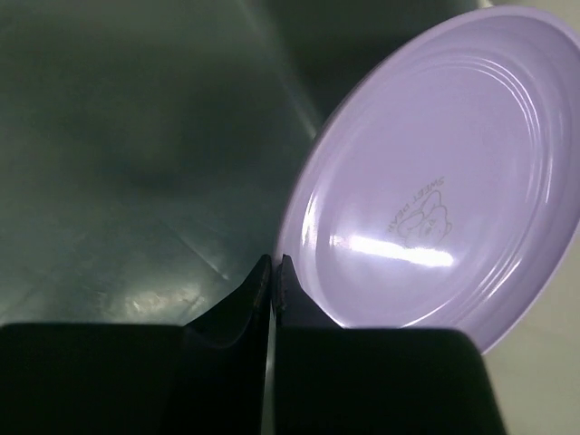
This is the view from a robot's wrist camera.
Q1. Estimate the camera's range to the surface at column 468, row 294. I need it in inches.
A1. Around 8.6 inches

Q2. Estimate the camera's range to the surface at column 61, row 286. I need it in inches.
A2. Around 8.3 inches

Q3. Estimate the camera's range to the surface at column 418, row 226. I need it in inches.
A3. Around 7.1 inches

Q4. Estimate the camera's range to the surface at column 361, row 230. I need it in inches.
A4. Around 6.5 inches

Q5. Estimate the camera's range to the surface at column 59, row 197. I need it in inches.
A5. Around 7.9 inches

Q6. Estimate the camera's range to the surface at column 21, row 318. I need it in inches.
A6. Around 7.9 inches

